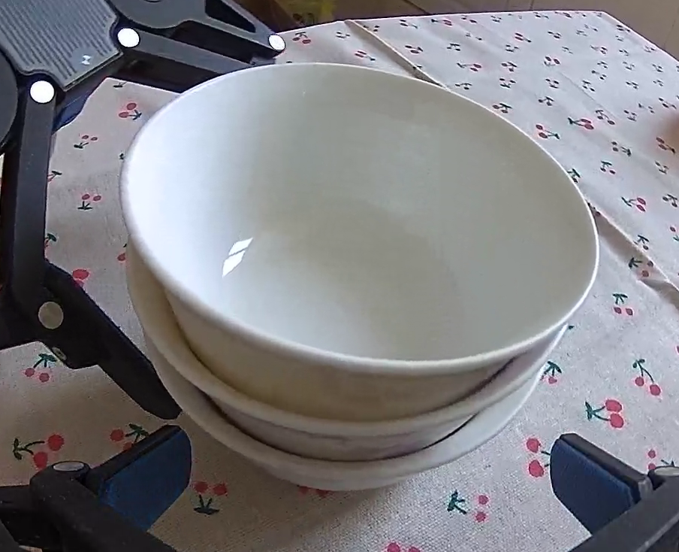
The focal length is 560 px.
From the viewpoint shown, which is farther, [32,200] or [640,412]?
[640,412]

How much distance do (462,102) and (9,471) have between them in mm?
187

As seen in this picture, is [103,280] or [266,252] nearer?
[266,252]

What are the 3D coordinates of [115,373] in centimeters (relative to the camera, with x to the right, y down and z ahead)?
(-6.3, 2.7, 14.7)

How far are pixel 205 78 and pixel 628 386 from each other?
20.0 cm

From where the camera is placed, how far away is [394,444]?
0.112 metres

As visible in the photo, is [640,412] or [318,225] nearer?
[318,225]

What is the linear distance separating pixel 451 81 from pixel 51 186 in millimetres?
249

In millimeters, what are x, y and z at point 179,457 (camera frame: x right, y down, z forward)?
(-38, 43, 124)

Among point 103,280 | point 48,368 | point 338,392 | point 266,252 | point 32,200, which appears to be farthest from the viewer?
point 103,280

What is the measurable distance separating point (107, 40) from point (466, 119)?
114 mm

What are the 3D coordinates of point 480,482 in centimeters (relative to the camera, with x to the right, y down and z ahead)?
(4.6, 6.7, 17.0)

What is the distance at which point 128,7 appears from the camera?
6.48 inches

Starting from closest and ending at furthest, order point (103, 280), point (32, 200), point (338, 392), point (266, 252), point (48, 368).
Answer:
point (338, 392), point (32, 200), point (266, 252), point (48, 368), point (103, 280)

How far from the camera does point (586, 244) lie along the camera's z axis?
0.121 metres

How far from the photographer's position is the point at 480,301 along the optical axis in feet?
0.503

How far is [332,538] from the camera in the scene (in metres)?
0.155

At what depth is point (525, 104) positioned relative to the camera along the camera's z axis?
0.337 m

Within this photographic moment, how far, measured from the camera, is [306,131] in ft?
0.533

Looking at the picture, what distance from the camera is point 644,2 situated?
0.944m

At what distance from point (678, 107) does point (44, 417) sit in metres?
0.469

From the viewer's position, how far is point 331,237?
167 millimetres

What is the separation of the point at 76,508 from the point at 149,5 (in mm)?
163
